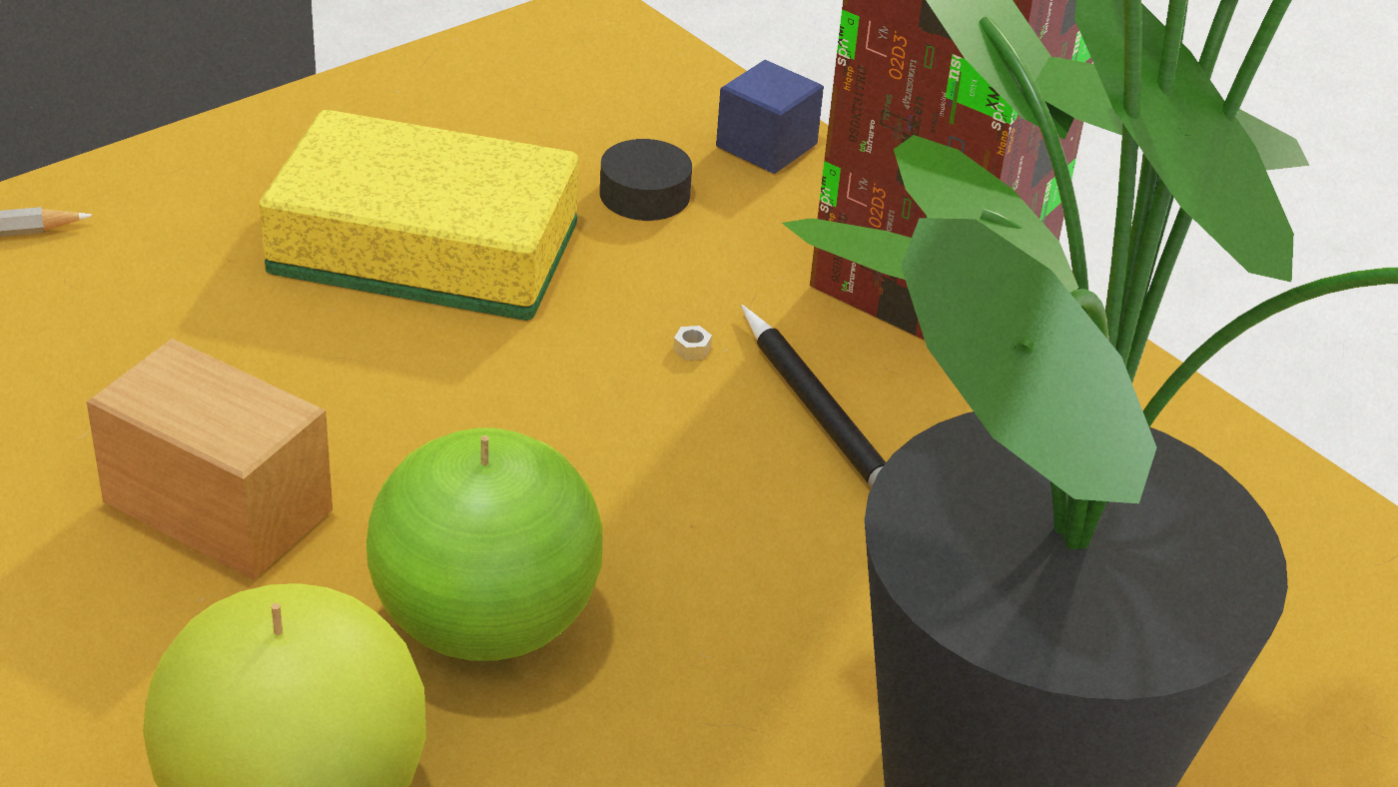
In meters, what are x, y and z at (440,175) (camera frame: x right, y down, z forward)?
(-0.102, -0.087, 0.836)

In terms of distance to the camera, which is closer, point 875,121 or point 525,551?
point 525,551

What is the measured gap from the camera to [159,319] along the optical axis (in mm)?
812

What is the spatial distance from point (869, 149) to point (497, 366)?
0.163 m

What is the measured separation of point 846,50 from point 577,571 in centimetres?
23.8

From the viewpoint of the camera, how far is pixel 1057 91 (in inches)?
22.38

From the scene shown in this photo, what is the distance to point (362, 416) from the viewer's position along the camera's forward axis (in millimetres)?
775

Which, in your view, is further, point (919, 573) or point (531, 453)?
point (531, 453)

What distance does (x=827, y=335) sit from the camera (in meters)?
0.829

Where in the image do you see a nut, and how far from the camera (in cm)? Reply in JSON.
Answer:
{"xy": [692, 343], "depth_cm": 82.0}

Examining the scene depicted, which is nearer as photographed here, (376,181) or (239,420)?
(239,420)

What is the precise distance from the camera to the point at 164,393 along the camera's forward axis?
0.704 meters

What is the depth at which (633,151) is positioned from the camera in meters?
0.892

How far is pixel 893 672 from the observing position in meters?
0.592

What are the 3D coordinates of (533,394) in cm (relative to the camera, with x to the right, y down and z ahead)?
(-6.2, 0.1, 79.0)

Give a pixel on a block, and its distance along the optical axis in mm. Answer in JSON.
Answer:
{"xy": [212, 456], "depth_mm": 682}

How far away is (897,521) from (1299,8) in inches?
79.59

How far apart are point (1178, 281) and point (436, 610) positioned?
4.866 feet

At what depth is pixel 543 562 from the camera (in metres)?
0.647
